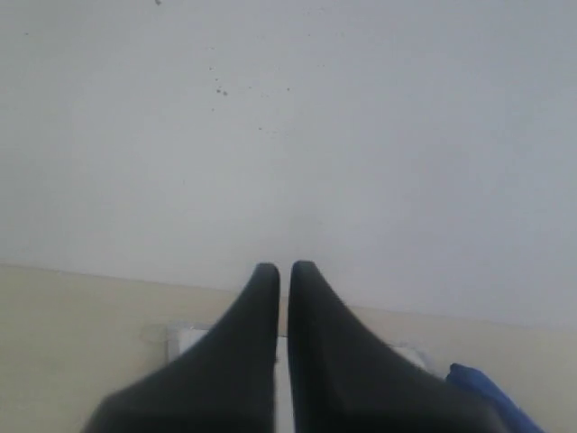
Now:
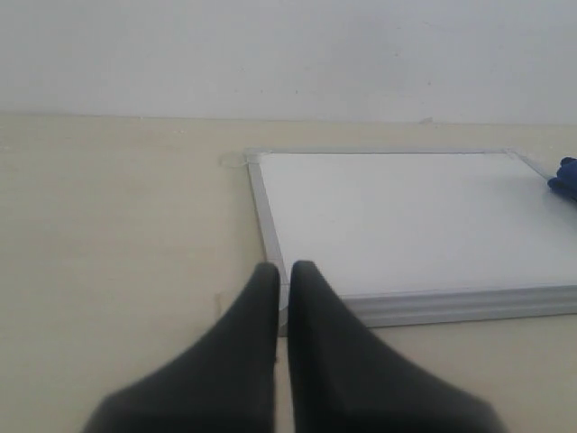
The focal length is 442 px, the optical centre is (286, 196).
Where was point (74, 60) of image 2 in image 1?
[18, 218]
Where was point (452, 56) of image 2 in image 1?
[364, 253]
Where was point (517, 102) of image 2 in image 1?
[418, 297]
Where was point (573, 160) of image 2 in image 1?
[461, 367]
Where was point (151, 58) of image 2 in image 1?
[94, 224]
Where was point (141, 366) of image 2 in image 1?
out of view
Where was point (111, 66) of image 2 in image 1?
[53, 227]
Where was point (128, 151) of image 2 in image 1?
[49, 314]
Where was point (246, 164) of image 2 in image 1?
[166, 340]
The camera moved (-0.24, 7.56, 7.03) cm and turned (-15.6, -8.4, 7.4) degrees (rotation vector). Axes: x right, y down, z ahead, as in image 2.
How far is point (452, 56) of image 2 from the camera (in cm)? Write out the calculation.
In image 1: (364, 253)
Lens distortion: small
With the camera's turn undone = (364, 253) rotated by (15.6, 8.4, -7.4) degrees = (433, 116)
Parallax in y = 116 - 56 = 60 px
Pixels from centre = 116 - 196 = -80 px
Depth = (focal length * move down - pixels from centre * move ahead) / parallax = (442 * 7.56 - (-80) * 7.03) / 60 = (3341.52 - (-562.4)) / 60 = 3903.92 / 60 = 65.1 cm
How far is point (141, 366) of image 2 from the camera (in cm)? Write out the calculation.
In image 1: out of view, so can't triangulate
Depth by eye ~ 30.8 cm
